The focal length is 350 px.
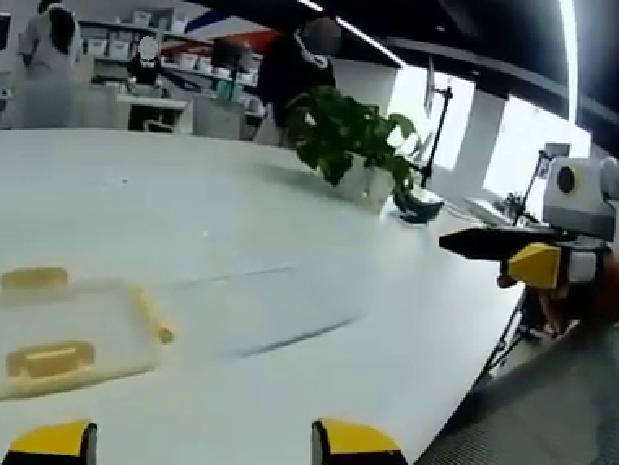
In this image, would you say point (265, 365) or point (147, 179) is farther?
point (147, 179)

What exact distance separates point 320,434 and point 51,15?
2850mm

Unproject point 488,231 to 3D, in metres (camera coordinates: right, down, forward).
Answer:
(0.158, -0.004, 0.270)

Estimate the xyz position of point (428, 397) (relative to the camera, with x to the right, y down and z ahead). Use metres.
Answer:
(0.126, 0.154, 0.299)

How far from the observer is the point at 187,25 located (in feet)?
16.362

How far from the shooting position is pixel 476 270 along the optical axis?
792 millimetres

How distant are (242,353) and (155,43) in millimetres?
5780

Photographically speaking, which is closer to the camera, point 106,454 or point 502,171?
point 106,454

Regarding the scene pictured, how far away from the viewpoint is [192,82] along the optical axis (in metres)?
4.897

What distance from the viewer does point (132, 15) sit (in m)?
4.365

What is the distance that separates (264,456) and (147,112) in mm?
3501

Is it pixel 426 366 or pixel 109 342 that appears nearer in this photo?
pixel 109 342

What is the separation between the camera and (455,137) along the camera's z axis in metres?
5.495

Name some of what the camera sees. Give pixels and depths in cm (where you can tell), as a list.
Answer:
- food container (41, 340)
- mesh chair (556, 456)
- potted plant (356, 140): 86.9 cm
- table (247, 228): 52.7 cm

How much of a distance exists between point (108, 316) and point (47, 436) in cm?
19.8

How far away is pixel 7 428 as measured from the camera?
0.378ft

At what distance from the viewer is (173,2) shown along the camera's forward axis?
464.8 cm

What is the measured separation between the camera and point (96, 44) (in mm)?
4140
